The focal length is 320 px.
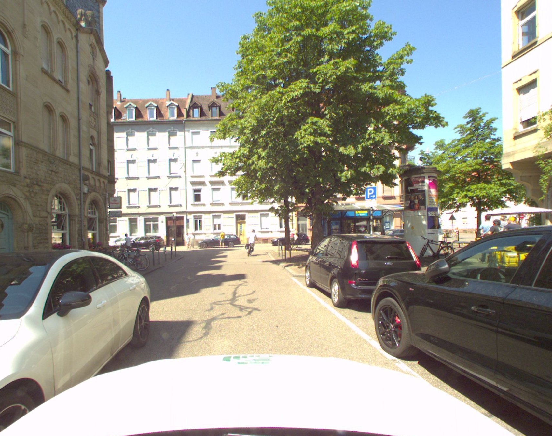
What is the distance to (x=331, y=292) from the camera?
7.08 meters

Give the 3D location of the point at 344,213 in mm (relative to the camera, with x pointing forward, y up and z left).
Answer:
(21238, 251, -4320)

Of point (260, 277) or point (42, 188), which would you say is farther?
point (42, 188)

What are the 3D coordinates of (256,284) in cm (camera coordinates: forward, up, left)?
(984, -208, 66)

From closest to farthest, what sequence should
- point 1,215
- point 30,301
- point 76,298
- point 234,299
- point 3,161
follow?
1. point 30,301
2. point 76,298
3. point 234,299
4. point 1,215
5. point 3,161

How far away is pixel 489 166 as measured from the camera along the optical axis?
75.0 ft

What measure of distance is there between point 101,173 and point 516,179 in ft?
73.5

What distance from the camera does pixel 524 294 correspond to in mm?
2519

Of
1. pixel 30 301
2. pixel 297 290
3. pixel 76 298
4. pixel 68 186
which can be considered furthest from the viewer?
pixel 68 186

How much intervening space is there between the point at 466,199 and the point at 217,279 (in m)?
19.2

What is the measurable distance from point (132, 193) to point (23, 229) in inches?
1094

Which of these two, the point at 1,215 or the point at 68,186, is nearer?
the point at 1,215

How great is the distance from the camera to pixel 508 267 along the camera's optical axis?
8.81 feet

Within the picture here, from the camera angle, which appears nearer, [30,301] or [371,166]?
[30,301]

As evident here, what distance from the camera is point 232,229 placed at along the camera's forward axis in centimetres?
3935

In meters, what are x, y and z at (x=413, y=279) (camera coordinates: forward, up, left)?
(3.81, -0.70, -1.55)

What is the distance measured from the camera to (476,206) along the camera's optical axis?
81.4 ft

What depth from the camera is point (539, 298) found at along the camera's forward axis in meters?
2.37

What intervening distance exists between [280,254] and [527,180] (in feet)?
42.3

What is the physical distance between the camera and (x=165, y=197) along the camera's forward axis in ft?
126

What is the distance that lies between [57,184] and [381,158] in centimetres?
1424

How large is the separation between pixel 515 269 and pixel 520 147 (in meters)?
16.0

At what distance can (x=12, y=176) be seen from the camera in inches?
442
